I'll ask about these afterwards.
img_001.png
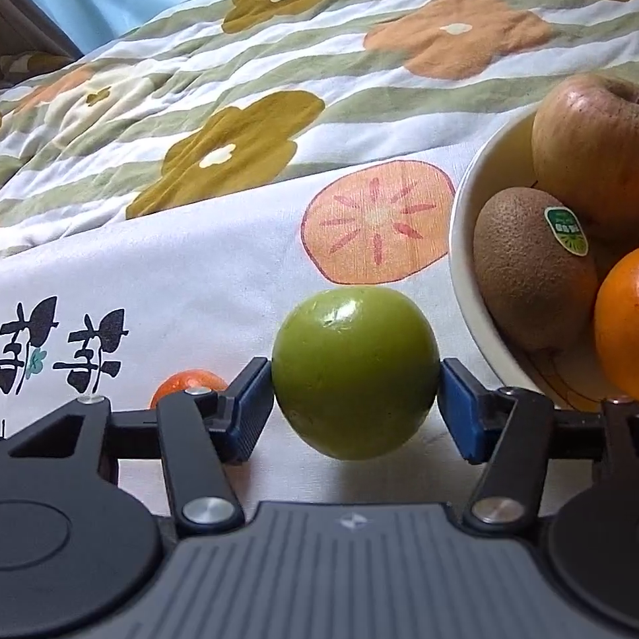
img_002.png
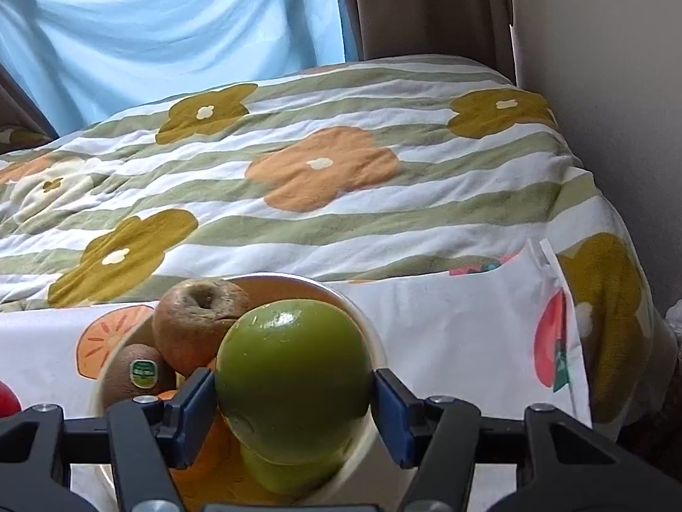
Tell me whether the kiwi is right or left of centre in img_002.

left

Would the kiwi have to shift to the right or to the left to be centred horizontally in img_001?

left

